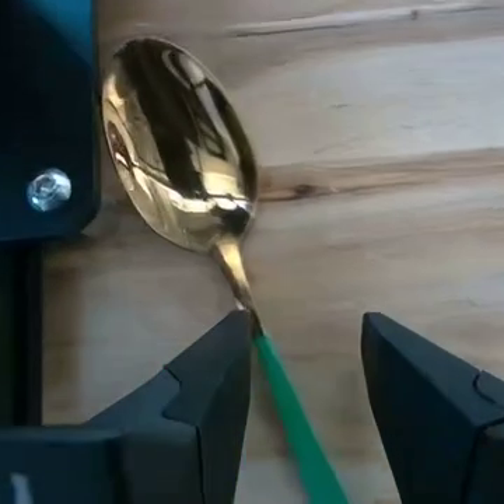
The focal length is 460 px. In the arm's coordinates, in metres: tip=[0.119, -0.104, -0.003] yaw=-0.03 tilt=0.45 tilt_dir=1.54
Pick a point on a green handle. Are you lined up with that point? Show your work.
Green handle: pixel (290, 413)
Spot straight below the gripper: (310, 331)
Gap right in the picture ~ -0.005 m
Gap up in the picture ~ -0.020 m
Picture right, in the arm's axes = (cos(yaw), sin(yaw)) = (cos(-0.03), sin(-0.03)) = (1.000, -0.030)
Picture up, in the arm's axes = (-sin(yaw), cos(yaw)) = (0.030, 1.000)
Move = gap right * picture right + gap up * picture up = -0.005 * (1.000, -0.030) + (-0.020) * (0.030, 1.000) = (-0.006, -0.020) m
Target = tip + move = (0.119, -0.104) + (-0.006, -0.020) = (0.113, -0.124) m
Length of the move = sqrt((-0.006)**2 + (-0.020)**2) = 0.021 m
Lined up (within 0.02 m)? 0.021 >= 0.02, so no
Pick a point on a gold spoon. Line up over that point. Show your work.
Gold spoon: pixel (178, 154)
Spot straight below the gripper: (310, 331)
Gap right in the picture ~ -0.033 m
Gap up in the picture ~ 0.046 m
Picture right, in the arm's axes = (cos(yaw), sin(yaw)) = (cos(-0.03), sin(-0.03)) = (1.000, -0.030)
Picture up, in the arm's axes = (-sin(yaw), cos(yaw)) = (0.030, 1.000)
Move = gap right * picture right + gap up * picture up = -0.033 * (1.000, -0.030) + 0.046 * (0.030, 1.000) = (-0.032, 0.047) m
Target = tip + move = (0.119, -0.104) + (-0.032, 0.047) = (0.087, -0.057) m
Length of the move = sqrt((-0.032)**2 + 0.047**2) = 0.057 m
Lined up before the move (within 0.02 m)? 0.057 >= 0.02, so no
